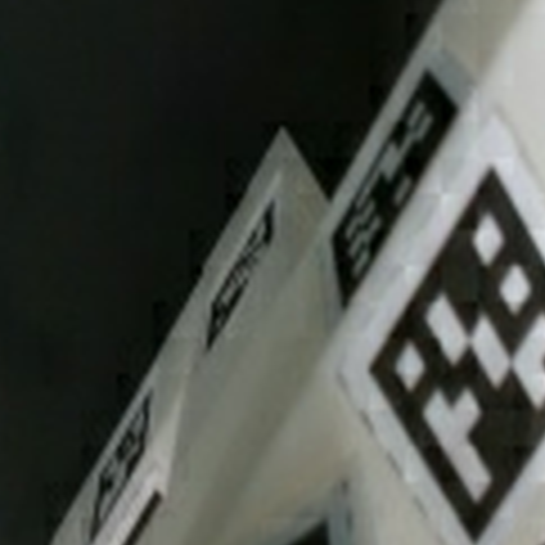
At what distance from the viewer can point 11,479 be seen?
7.73 inches

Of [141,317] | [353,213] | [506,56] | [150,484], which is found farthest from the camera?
[141,317]

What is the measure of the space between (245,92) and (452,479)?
0.329 ft

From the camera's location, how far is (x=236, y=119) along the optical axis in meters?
0.18

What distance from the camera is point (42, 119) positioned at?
17.9cm

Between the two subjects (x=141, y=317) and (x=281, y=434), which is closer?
(x=281, y=434)

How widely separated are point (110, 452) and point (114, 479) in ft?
0.04

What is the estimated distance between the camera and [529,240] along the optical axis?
8.7 centimetres

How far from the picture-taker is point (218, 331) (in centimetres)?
15.3

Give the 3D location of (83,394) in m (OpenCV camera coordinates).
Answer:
(-0.050, 0.018, 0.192)

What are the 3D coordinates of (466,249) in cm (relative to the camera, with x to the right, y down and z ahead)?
(2.4, -0.2, 8.7)

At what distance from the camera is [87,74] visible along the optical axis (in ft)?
0.58

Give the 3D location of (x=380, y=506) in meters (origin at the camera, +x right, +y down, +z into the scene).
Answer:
(0.014, 0.017, 0.093)

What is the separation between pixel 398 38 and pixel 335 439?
9.9 cm

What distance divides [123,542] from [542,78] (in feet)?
0.39

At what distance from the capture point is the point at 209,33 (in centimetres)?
17.6

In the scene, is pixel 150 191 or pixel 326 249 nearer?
pixel 326 249

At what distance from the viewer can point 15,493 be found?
0.20 metres

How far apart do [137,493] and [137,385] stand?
1.07 inches

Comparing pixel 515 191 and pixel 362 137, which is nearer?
pixel 515 191

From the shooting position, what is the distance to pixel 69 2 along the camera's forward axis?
0.573ft

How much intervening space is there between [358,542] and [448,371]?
0.02m

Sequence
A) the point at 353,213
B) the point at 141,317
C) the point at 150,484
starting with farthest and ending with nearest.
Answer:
the point at 141,317 → the point at 150,484 → the point at 353,213
